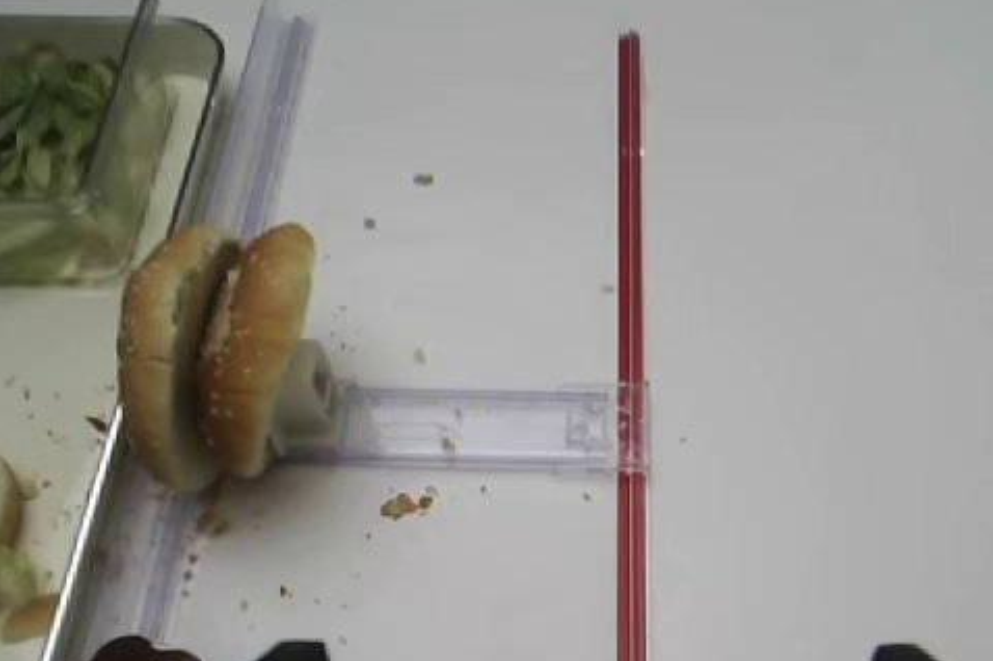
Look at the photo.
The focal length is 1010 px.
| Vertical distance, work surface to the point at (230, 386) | 0.070 metres |
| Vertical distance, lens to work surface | 0.334 metres |
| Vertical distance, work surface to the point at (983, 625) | 0.000 metres |
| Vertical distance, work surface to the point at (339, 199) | 0.000 metres |
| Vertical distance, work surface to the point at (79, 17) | 0.038 metres |
